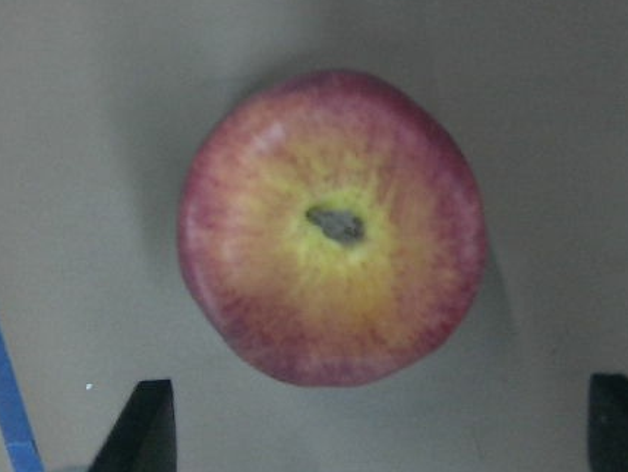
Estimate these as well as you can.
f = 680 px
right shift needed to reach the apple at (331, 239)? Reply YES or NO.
NO
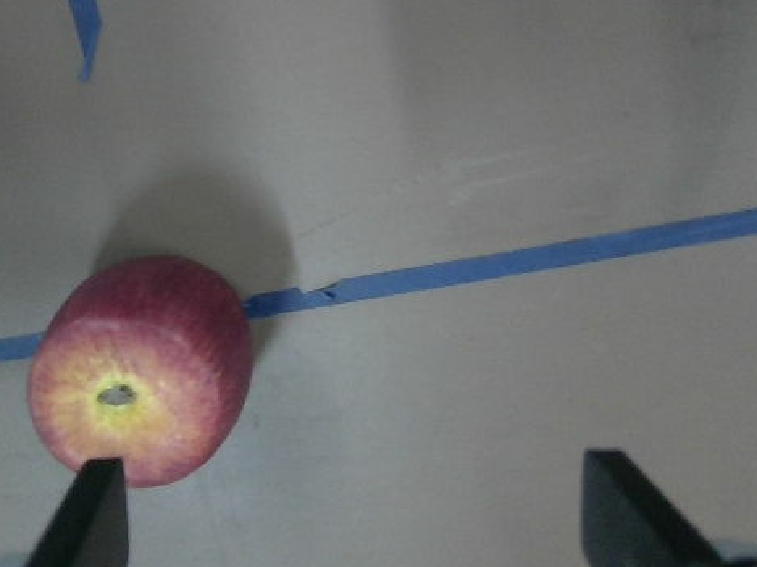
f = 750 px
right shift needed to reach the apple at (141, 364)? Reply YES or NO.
NO
